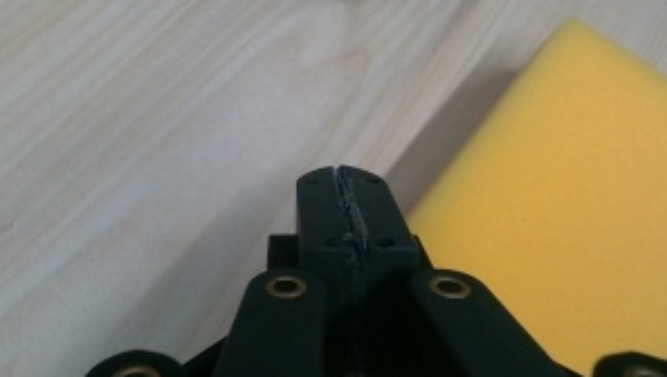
So which is further, the sponge near x=602, y=232 or the spot at x=385, y=196? -> The sponge near x=602, y=232
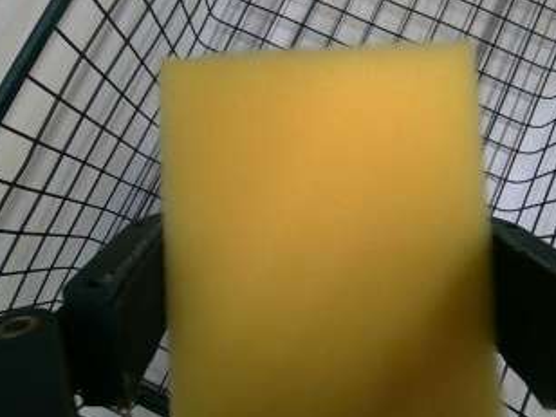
So which is further, the sponge near x=325, y=237 or the spot at x=100, y=56? -> The spot at x=100, y=56
